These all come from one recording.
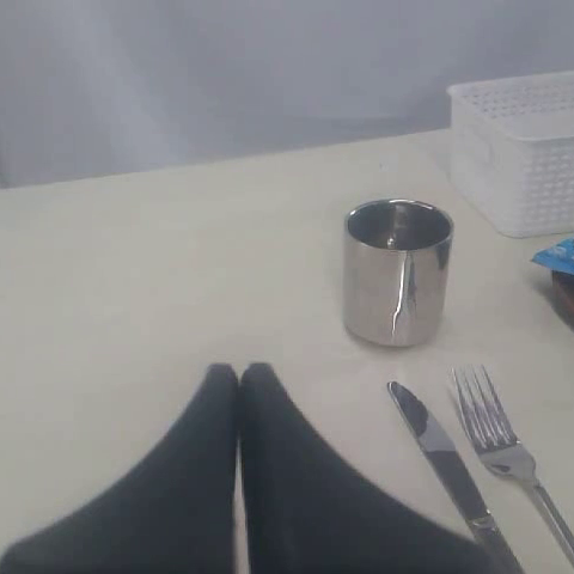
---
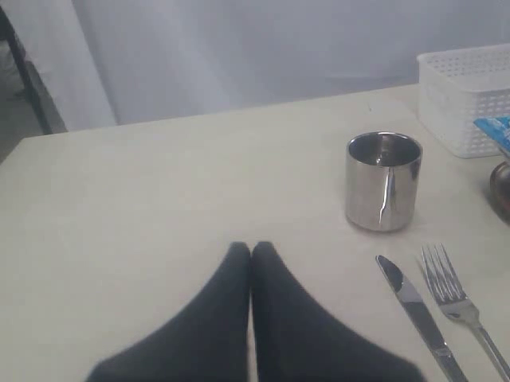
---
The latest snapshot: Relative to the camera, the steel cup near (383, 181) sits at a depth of 33.7 cm.
